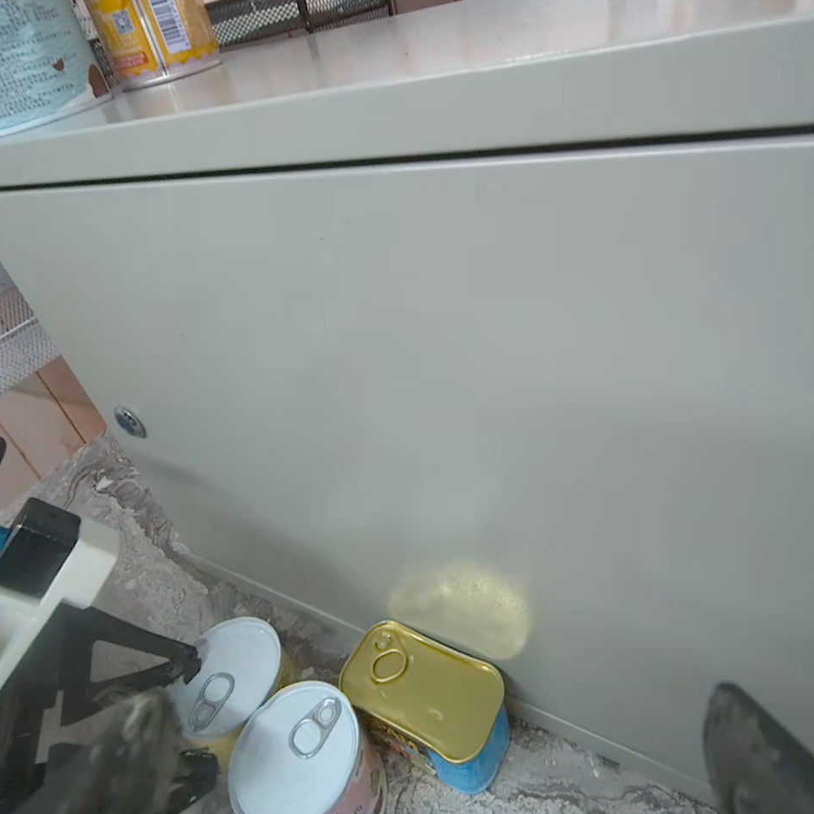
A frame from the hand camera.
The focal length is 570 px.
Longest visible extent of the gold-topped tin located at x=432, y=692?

98 mm

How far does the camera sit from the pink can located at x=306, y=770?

311 mm

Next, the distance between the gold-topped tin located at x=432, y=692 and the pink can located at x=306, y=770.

78 mm

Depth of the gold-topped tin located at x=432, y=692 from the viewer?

340 mm

